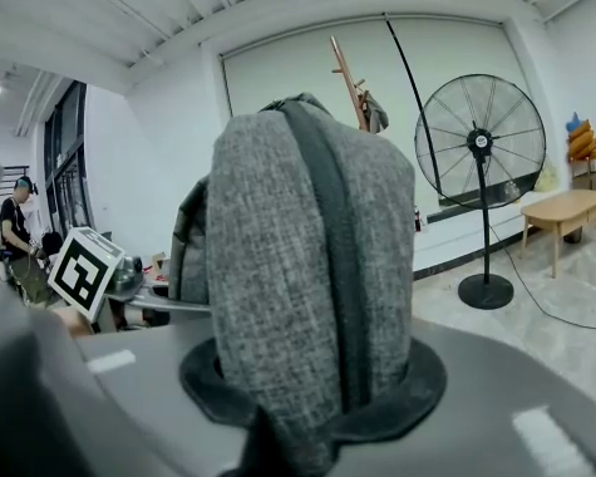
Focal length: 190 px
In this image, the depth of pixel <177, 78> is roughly 1321 millimeters.
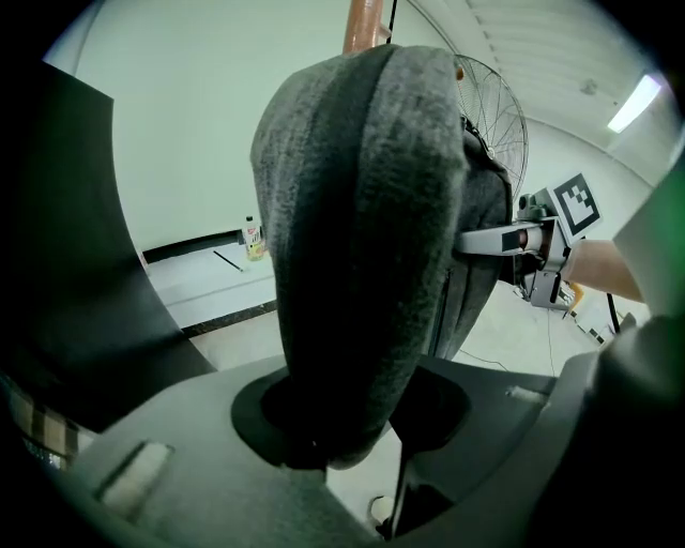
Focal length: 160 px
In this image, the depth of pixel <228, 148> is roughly 550 millimeters.
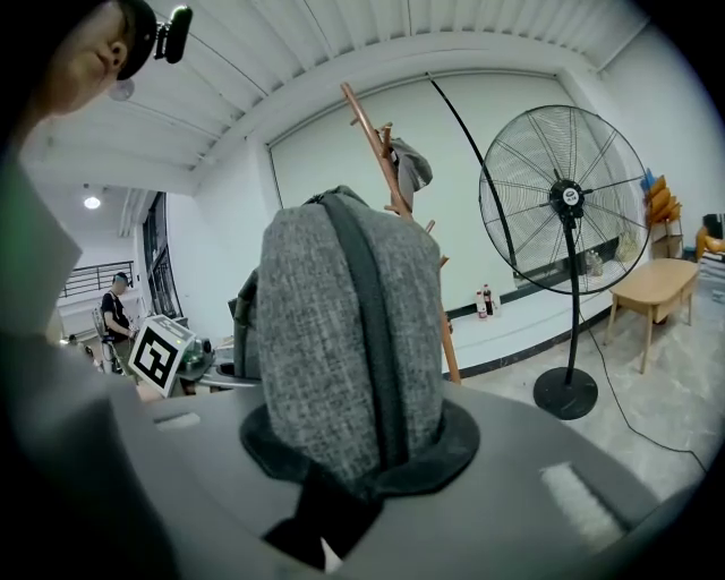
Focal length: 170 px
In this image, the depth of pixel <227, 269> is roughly 1480 millimeters.
